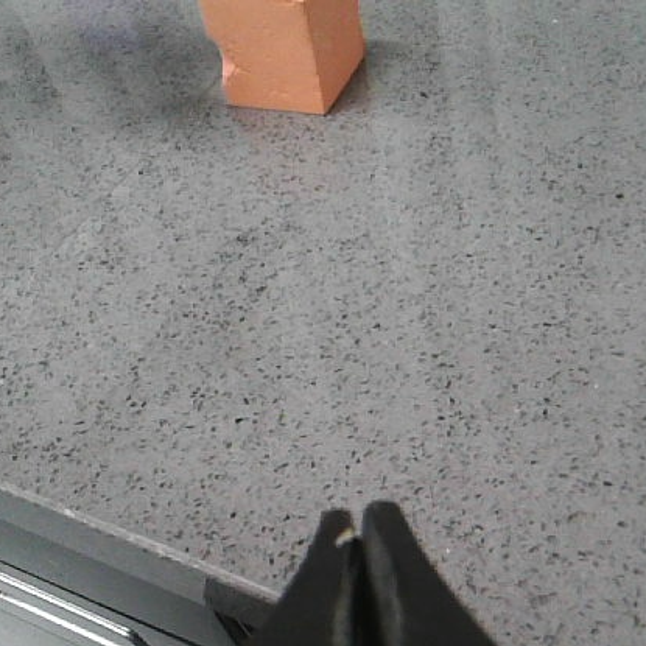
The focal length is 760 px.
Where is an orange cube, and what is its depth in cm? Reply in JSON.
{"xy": [291, 53], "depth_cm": 38.8}
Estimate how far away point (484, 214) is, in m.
0.342
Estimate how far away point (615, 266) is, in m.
0.311
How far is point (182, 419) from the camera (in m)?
0.290
